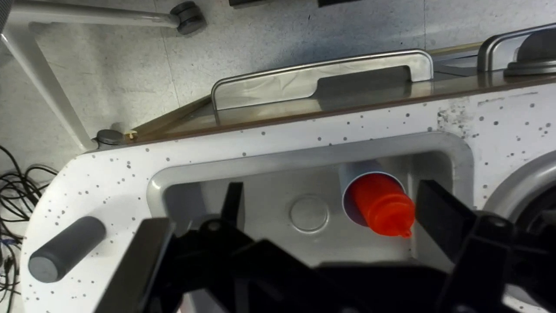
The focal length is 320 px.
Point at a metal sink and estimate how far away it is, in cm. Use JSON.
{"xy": [304, 158], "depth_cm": 23.9}
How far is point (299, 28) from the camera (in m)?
0.73
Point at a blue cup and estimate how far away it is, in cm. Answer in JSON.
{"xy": [358, 167], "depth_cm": 25.5}
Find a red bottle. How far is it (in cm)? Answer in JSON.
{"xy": [386, 204], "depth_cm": 21.7}
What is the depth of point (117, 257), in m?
0.29
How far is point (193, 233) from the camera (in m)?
0.12
